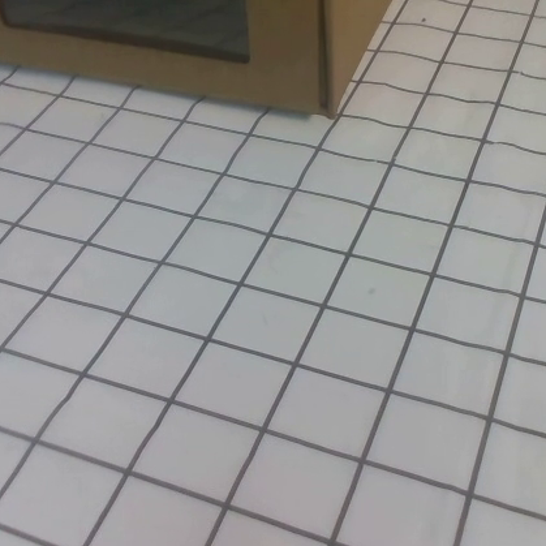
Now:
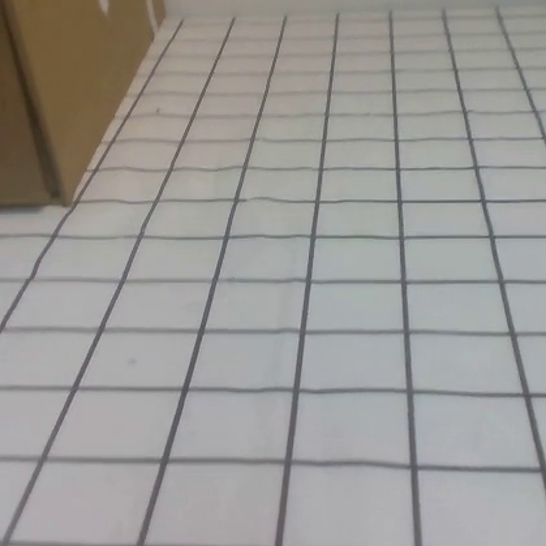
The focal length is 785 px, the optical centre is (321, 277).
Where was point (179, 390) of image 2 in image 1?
[407, 329]
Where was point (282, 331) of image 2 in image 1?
[503, 291]
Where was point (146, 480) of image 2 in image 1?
[373, 402]
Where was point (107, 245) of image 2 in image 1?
[362, 167]
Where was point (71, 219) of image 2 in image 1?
[333, 133]
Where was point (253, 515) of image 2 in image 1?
[454, 457]
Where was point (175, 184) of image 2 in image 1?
[429, 111]
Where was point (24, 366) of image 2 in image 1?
[285, 275]
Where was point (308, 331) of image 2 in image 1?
[527, 297]
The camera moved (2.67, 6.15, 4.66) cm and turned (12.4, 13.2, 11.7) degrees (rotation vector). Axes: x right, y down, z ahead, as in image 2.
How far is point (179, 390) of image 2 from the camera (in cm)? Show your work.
Match in image 1: (407, 329)
Lens distortion: small
Corrected for the turn = (407, 329) rotated by (-12.4, -13.2, -11.7) degrees = (253, 504)
Shift in y = 504 − 390 = 114 px
Pixels from centre = 504 − 277 = 227 px
Depth = (focal length × move down − pixels from centre × move ahead) ÷ shift = (785 × 6.15 − 227 × 4.66) ÷ 114 = (4827.75 − 1057.82) ÷ 114 = 3769.93 ÷ 114 = 33.1 cm
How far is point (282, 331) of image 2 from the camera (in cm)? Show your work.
Match in image 1: (503, 291)
Lens distortion: small
Corrected for the turn = (503, 291) rotated by (-12.4, -13.2, -11.7) degrees = (338, 442)
Shift in y = 442 − 331 = 111 px
Pixels from centre = 442 − 277 = 165 px
Depth = (focal length × move down − pixels from centre × move ahead) ÷ shift = (785 × 6.15 − 165 × 4.66) ÷ 111 = (4827.75 − 768.9) ÷ 111 = 4058.85 ÷ 111 = 36.6 cm
